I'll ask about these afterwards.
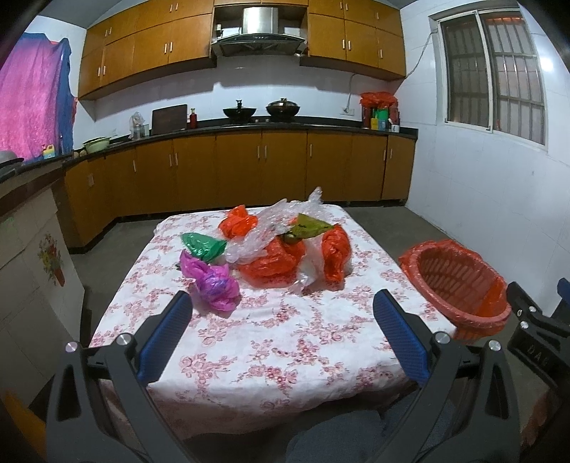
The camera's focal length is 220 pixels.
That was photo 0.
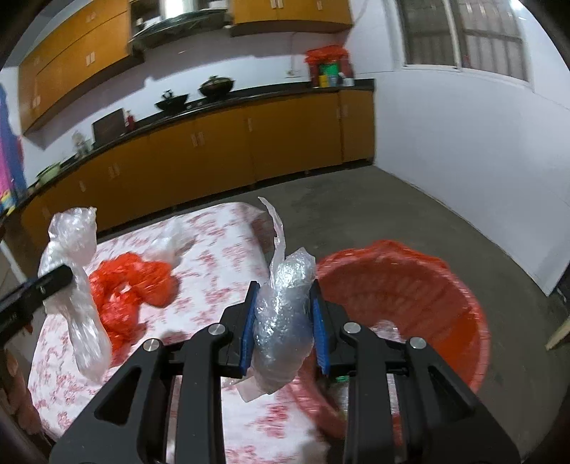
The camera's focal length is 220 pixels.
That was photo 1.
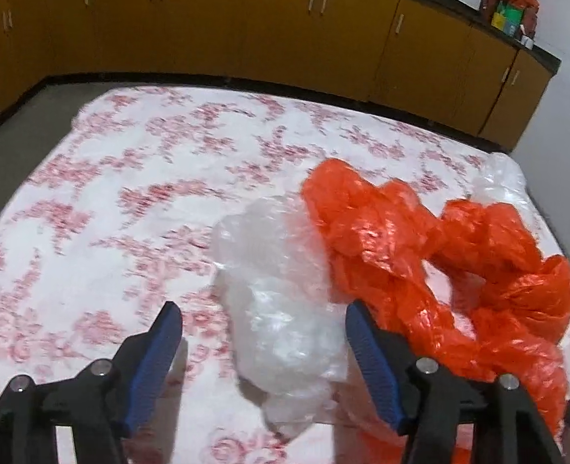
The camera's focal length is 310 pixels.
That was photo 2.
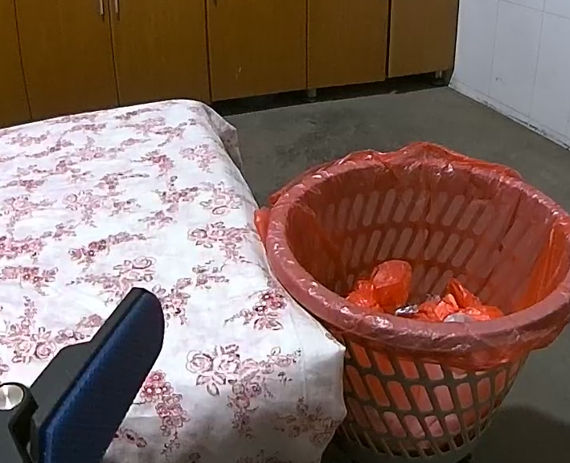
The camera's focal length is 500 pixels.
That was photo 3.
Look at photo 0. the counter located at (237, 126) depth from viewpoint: 1.56 m
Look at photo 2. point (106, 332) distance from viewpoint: 0.12 m
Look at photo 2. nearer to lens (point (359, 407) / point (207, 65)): Point (359, 407)
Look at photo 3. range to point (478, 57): 1.99 m
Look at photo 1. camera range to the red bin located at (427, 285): 0.29 m
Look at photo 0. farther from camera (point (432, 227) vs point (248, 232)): Point (432, 227)
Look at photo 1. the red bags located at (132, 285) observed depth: 0.28 m
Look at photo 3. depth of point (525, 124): 1.83 m
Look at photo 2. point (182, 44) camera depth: 1.23 m
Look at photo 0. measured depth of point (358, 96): 2.04 m
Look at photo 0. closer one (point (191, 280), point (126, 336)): Point (126, 336)
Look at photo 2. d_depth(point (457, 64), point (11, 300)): 1.14 m
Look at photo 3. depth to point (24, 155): 0.58 m
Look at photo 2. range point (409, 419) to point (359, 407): 0.06 m
